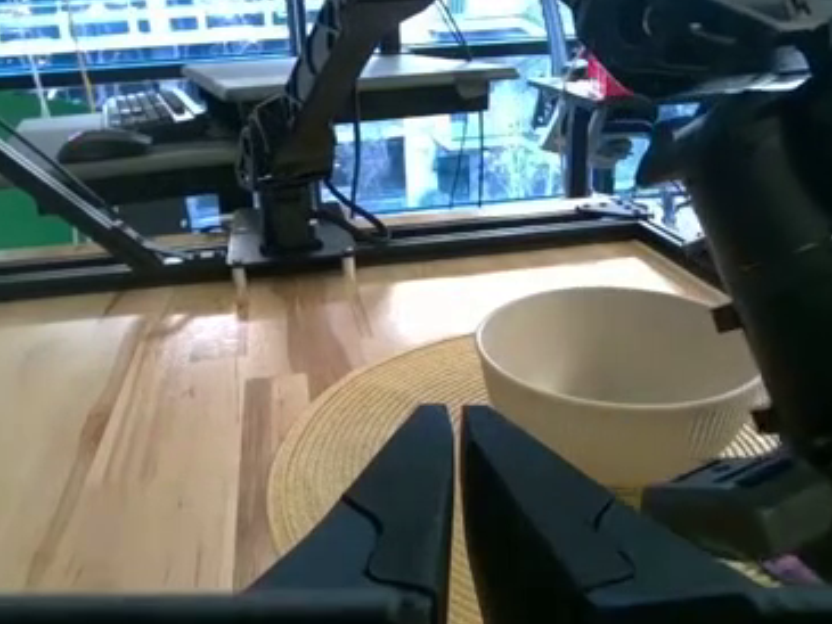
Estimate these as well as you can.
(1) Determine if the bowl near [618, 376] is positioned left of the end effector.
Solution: no
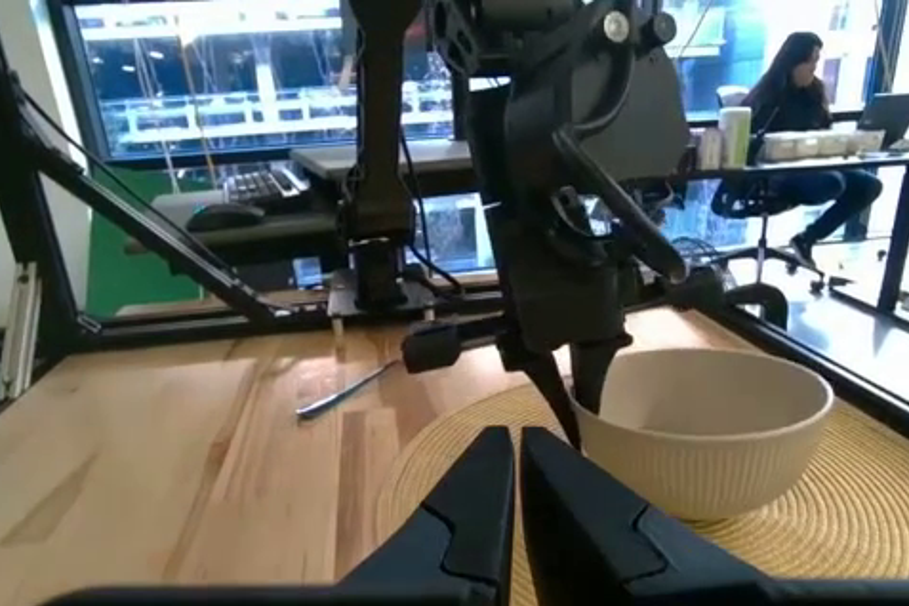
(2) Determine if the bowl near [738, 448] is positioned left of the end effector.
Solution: no
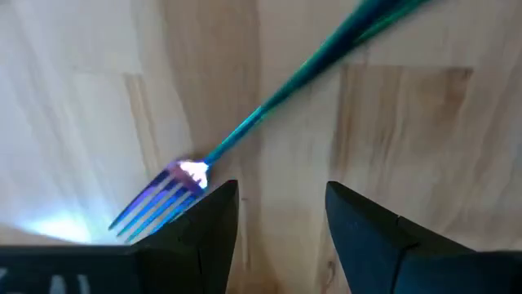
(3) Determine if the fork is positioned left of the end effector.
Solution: yes
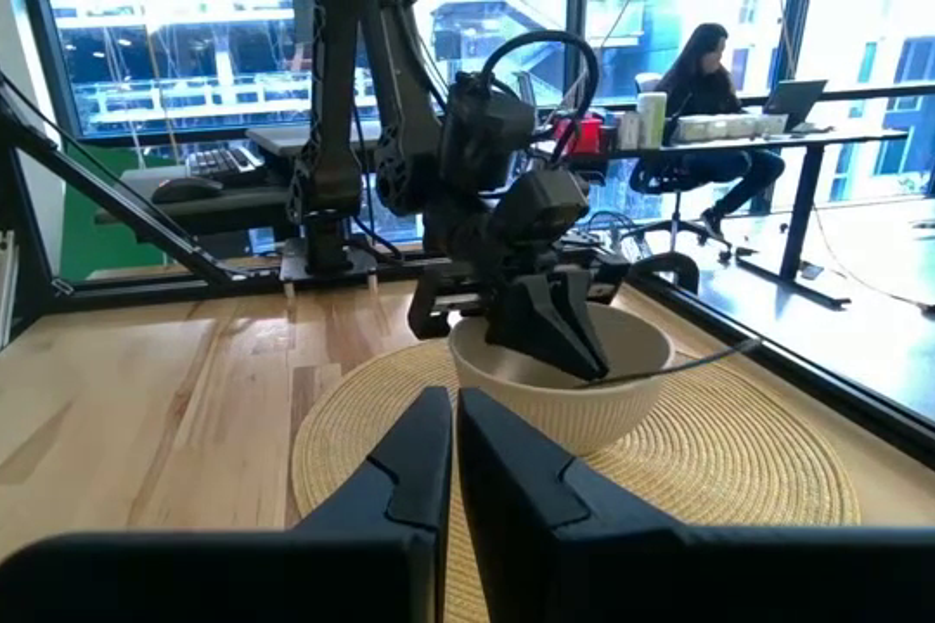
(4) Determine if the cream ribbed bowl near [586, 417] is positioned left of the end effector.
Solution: no
